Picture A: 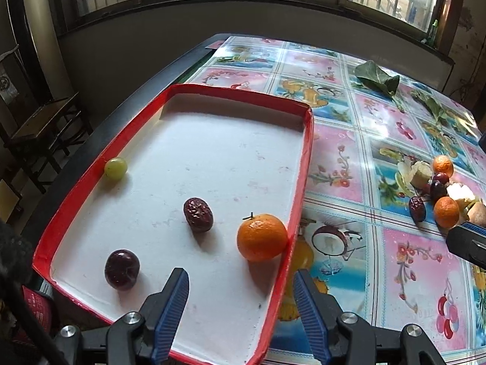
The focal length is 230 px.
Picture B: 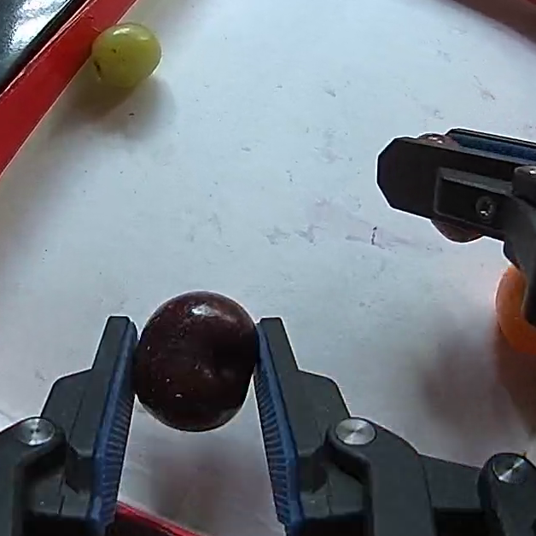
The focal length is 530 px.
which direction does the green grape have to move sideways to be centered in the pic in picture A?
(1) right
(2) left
1
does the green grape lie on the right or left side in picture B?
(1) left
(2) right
1
